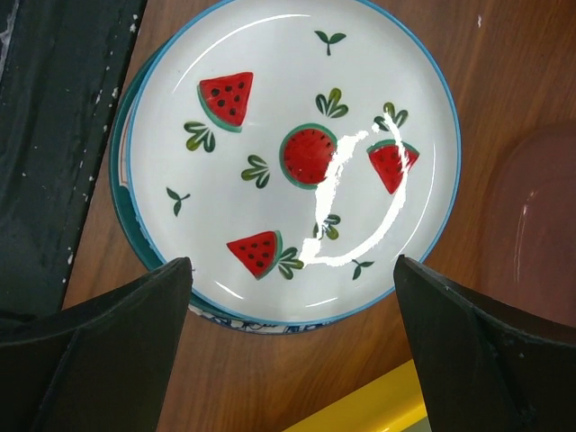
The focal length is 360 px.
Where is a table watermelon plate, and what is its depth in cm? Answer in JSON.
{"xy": [292, 143], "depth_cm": 22.5}
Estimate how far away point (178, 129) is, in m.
0.21
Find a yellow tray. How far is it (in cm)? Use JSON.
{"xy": [389, 404], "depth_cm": 26.6}
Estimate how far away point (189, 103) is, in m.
0.21
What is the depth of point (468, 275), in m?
0.31
